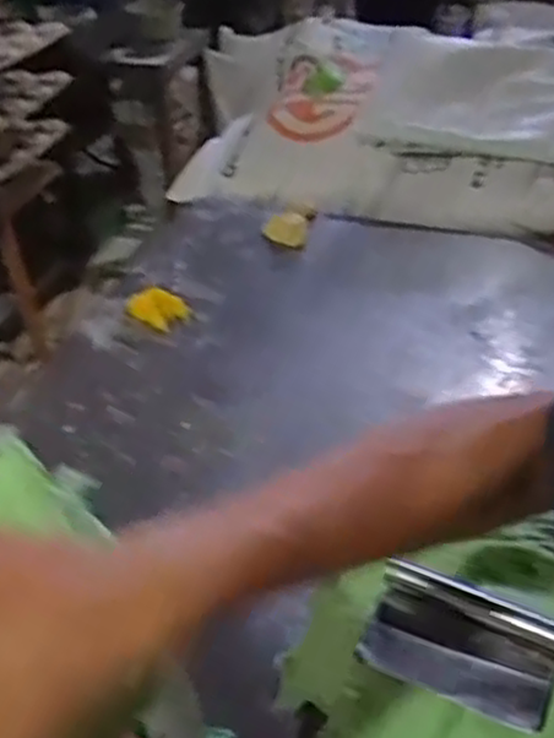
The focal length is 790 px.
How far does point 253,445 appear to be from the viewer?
1.04 m

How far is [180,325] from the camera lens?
1.20 metres

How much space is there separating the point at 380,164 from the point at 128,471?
79.2 cm

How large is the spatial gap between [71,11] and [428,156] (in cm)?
129.6

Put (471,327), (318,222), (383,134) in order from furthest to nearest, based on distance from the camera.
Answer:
(383,134) → (318,222) → (471,327)

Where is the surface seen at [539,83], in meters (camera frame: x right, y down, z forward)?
(0.522, -0.566, 1.542)

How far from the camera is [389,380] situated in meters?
1.11

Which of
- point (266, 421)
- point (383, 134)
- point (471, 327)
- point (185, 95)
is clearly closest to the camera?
point (266, 421)

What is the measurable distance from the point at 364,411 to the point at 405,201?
0.55m

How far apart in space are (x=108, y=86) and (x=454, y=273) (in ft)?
5.71

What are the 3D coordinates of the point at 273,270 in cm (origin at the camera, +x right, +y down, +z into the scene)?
(-0.5, -16.2, 129.0)

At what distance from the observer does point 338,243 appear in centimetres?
134.6

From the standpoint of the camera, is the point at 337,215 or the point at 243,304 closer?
the point at 243,304

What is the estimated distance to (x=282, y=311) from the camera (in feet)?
3.98

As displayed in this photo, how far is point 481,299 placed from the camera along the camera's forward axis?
1.23 metres

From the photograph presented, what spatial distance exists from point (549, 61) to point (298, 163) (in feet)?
1.98

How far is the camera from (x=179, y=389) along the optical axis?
1.10m

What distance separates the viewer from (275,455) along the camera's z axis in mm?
1027

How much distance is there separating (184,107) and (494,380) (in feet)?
6.56

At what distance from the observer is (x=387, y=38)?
1.78m

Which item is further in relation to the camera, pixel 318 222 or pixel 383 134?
pixel 383 134

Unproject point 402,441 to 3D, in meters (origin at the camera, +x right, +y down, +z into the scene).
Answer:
(0.061, 0.035, 0.386)

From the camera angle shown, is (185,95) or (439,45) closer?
(439,45)
